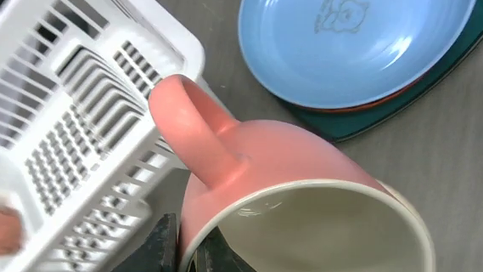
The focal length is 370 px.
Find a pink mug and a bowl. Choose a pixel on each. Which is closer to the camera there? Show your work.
Pink mug: pixel (312, 221), depth ≈ 15.1 cm
Bowl: pixel (348, 32), depth ≈ 34.4 cm
Compare the depths: 15.1 < 34.4
Closer to the camera: pink mug
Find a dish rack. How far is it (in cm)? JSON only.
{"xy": [35, 140], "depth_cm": 57.9}
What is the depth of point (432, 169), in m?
0.31
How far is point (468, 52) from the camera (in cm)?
29.5
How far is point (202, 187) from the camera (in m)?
0.12
